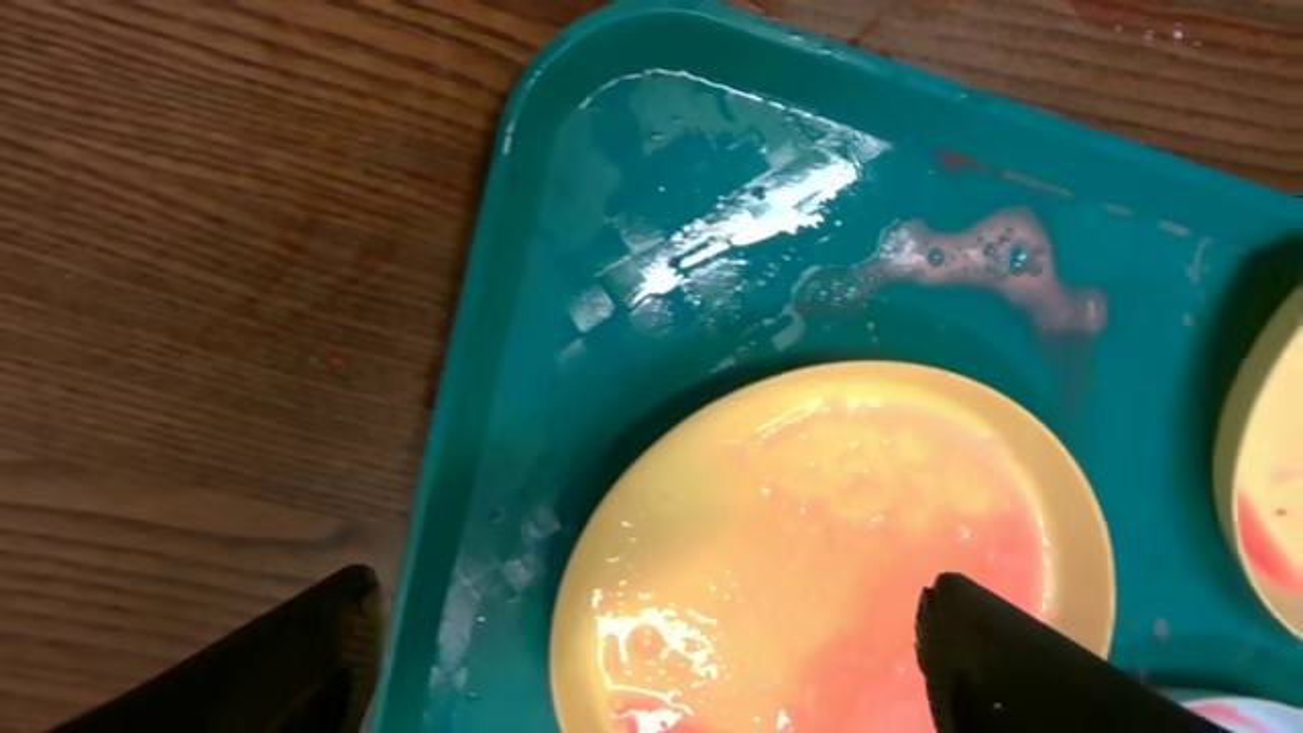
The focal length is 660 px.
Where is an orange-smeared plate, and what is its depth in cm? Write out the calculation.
Pixel: (835, 550)
Endpoints: (577, 546), (1108, 546)
Size in the image = 1108 − 577 = 531 px
Actual size ≈ 17.3 cm
Depth = focal length × actual size / size in the image = 660 × 17.3 / 531 = 21.5 cm
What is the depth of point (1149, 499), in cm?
23.6
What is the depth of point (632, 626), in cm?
21.8
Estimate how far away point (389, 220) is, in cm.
19.4
